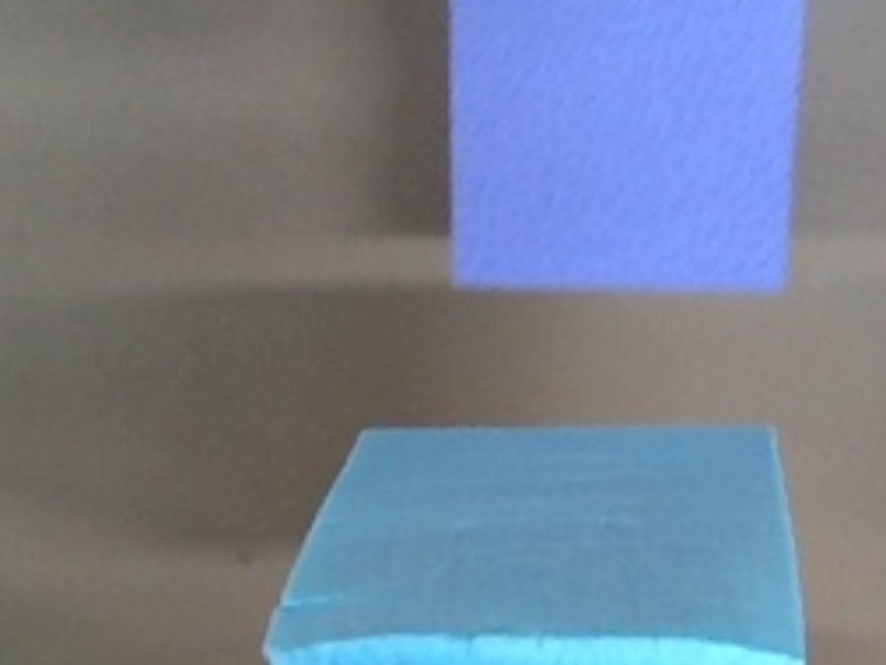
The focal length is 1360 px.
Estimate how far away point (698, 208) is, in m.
0.234
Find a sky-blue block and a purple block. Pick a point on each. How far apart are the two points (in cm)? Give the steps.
Sky-blue block: at (534, 642), depth ≈ 13.9 cm
Purple block: at (628, 64), depth ≈ 22.6 cm
Gap in the image plane ≈ 7.4 cm
Depth gap = 22.6 − 13.9 = 8.7 cm
Straight-line distance = √(gap in the image plane² + depth gap²) = √(7.4² + 8.7²) = 11.4 cm
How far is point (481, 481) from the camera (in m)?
0.179
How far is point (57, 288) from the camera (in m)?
0.302
